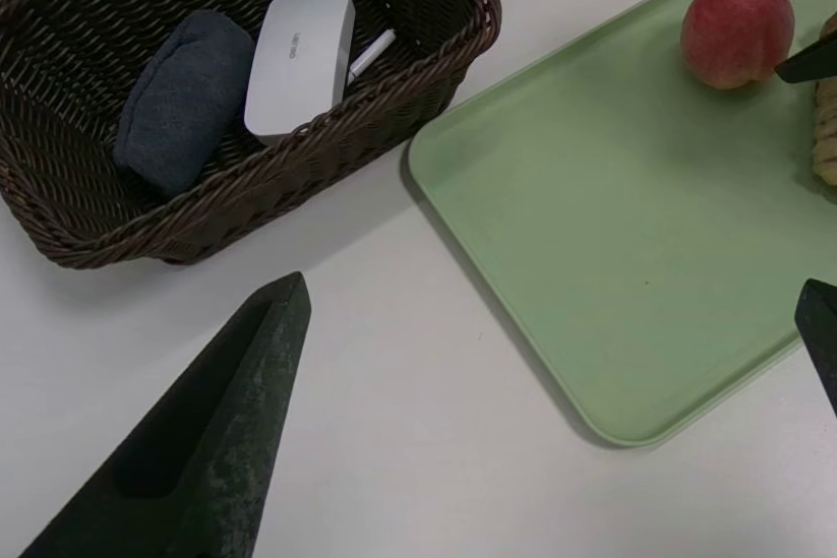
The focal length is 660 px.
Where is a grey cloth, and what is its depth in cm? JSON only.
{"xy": [183, 106], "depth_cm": 42.1}
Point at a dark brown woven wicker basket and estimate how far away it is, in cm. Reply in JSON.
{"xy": [48, 53], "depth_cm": 42.2}
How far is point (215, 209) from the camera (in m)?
0.37
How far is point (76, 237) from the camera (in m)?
0.36
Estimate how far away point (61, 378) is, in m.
0.43
